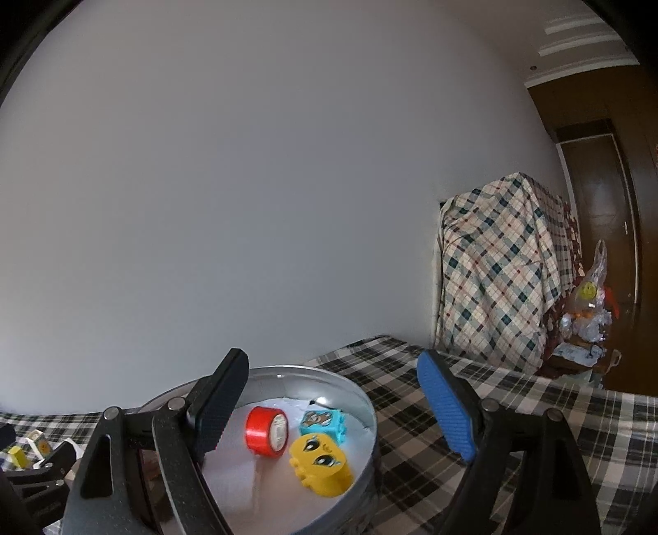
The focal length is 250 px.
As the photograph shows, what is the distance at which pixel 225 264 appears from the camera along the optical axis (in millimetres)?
391

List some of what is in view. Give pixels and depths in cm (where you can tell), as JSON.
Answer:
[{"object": "tin", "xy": [362, 396], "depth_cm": 21.8}, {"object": "yellow face block", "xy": [321, 465], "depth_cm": 16.1}, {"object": "cyan block", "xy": [324, 424], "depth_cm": 21.9}, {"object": "checked cloth", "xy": [493, 268], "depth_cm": 54.5}, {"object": "dark wooden door", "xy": [596, 184]}, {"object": "plastic bag", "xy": [591, 288]}]

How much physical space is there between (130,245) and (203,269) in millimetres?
141

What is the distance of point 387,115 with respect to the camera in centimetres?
53.0

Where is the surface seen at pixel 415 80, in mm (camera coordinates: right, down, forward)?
(264, -640, 576)

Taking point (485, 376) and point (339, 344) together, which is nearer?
point (485, 376)

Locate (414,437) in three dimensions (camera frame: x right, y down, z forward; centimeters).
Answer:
(8.7, 16.1, 21.9)

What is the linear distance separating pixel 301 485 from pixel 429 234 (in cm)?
60.4

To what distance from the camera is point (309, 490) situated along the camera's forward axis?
0.162m

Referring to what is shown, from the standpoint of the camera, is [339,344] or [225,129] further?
[339,344]

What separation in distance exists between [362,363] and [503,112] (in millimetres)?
1464

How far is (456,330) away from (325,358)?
329 mm

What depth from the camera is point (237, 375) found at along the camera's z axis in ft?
0.306

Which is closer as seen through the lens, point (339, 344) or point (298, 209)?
point (298, 209)

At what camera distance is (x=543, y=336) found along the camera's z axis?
47.7 cm

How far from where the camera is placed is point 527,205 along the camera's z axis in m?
0.513

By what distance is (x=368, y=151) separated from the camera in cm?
51.0

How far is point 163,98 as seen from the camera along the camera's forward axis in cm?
29.1
